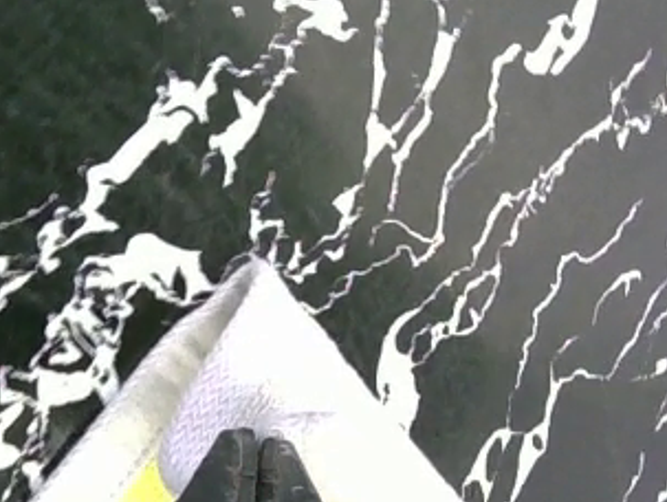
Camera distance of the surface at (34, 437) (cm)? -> It's 18.8 cm away.
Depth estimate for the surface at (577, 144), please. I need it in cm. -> Looks like 28.4 cm.
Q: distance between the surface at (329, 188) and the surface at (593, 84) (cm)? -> Around 10.7 cm.
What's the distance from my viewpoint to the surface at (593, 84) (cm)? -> That's 28.7 cm.
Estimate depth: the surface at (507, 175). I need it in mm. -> It's about 267 mm away.
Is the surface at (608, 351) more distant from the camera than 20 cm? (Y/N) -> Y
